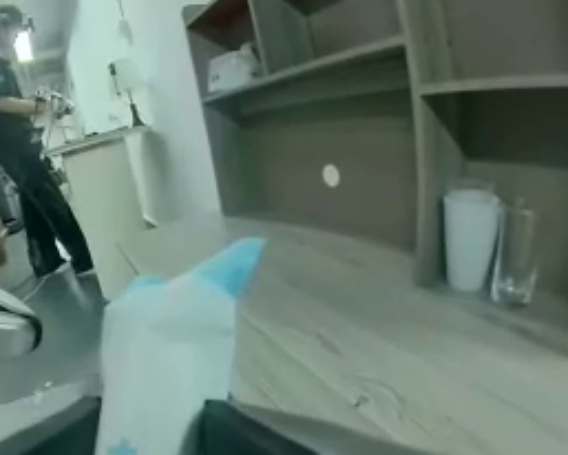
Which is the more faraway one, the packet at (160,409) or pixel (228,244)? I think pixel (228,244).
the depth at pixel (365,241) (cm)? The camera is 71.2 centimetres from pixel (365,241).
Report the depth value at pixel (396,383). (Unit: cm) About 34.8 centimetres from the camera.
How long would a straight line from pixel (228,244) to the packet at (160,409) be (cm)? The distance is about 69.3 centimetres.
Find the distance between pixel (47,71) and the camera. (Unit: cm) Roughly 338.8 centimetres from the viewpoint.
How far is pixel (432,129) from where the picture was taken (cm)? I'd say 46.7 centimetres.
